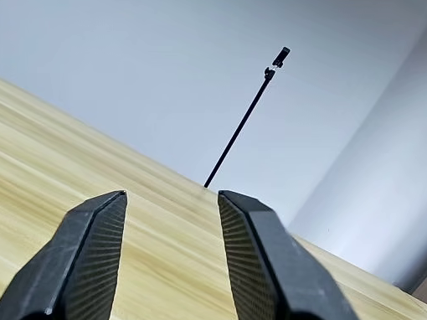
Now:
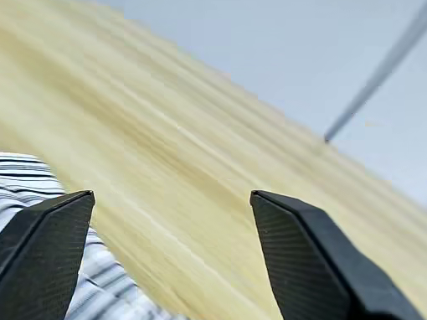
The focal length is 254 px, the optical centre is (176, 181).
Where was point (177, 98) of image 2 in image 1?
[80, 166]
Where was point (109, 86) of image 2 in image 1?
[8, 158]
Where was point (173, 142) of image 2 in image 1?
hidden
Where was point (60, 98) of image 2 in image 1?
out of view
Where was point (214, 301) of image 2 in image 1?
out of view
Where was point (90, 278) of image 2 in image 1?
out of view
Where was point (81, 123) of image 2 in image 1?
out of view
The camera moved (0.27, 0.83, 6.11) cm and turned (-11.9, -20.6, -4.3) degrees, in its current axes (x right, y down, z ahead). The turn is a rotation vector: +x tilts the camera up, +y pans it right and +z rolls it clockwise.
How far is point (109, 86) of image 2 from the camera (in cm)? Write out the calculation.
Match in image 1: (8, 158)
Lens distortion: small
With the camera's turn undone = (8, 158) rotated by (11.9, 20.6, 4.3) degrees = (118, 102)
Shift in y = 102 - 86 = 16 px
Pixels from centre = 102 - 181 = -79 px
Depth = (focal length * move down - pixels from centre * move ahead) / shift = (254 * 0.83 - (-79) * 6.11) / 16 = (210.82 - (-482.69)) / 16 = 693.51 / 16 = 43.3 cm
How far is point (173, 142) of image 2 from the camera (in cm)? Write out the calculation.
Match in image 1: hidden, so can't triangulate
Estimated depth: about 36.7 cm
